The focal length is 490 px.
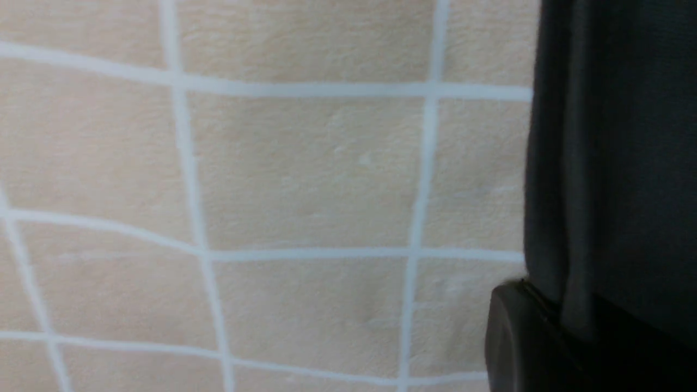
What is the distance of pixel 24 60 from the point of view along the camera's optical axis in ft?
0.312

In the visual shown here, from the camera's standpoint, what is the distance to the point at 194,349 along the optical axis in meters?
0.134

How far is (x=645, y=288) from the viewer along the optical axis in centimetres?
11.5

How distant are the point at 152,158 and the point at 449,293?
7.6cm

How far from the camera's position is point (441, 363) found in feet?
0.440

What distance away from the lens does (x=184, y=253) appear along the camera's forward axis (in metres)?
0.118

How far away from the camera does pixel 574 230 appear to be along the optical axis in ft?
0.355

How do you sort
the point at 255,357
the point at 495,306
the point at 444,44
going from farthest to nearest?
the point at 255,357, the point at 495,306, the point at 444,44

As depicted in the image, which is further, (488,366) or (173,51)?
(488,366)

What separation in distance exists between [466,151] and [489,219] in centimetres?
1.8

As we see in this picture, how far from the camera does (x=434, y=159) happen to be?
0.341 ft

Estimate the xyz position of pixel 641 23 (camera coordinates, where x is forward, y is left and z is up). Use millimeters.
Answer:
(90, -53, 33)

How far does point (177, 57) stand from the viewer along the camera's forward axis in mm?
94

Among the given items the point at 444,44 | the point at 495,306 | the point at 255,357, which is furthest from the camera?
the point at 255,357

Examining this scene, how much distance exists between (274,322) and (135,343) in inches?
1.52

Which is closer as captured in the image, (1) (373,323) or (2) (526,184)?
(2) (526,184)

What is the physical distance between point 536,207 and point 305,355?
0.234ft

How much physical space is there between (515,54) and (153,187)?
0.080m

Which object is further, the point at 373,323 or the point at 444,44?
the point at 373,323

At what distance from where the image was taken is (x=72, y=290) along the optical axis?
0.124 m

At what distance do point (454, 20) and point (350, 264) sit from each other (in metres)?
0.059

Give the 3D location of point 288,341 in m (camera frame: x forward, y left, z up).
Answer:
(0.131, 0.017, -0.037)

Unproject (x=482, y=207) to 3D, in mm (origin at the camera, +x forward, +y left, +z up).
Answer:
(110, -29, -1)
